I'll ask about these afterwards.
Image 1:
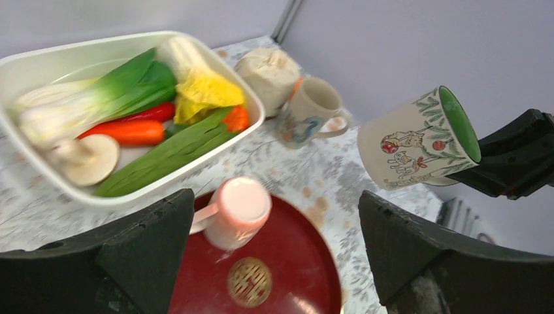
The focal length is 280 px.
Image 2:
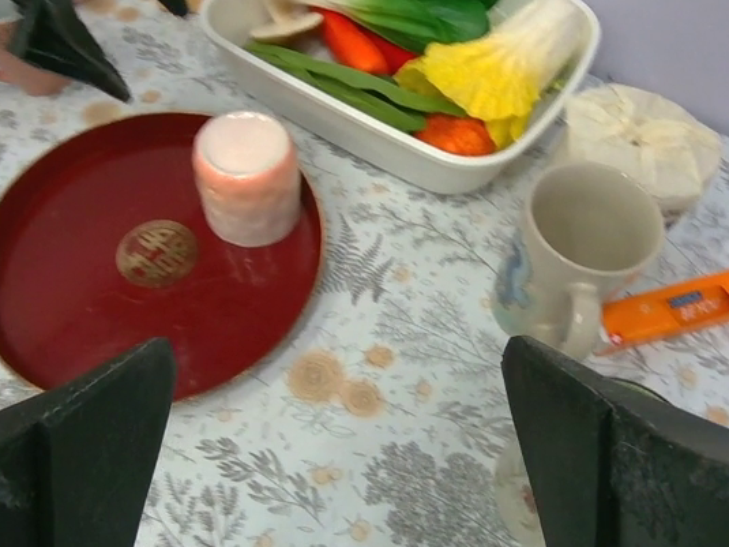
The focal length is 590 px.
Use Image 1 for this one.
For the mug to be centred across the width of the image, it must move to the left.
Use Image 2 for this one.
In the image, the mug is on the left.
